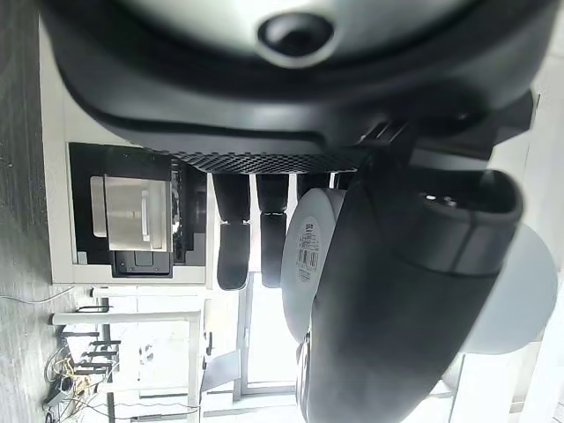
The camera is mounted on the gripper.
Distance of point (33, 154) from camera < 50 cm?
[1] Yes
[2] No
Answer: 2
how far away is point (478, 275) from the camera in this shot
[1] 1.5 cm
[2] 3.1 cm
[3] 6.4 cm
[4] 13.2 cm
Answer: 3
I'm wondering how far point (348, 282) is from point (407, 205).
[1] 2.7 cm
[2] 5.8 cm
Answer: 1
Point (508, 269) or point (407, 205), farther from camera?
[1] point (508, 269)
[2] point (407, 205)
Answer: 1
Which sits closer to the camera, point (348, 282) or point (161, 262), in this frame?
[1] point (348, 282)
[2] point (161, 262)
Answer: 1
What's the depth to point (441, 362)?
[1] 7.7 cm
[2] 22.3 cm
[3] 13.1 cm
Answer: 1
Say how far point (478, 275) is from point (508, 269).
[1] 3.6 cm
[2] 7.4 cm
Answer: 2
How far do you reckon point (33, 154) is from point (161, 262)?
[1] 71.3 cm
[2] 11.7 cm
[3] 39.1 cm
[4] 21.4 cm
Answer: 1
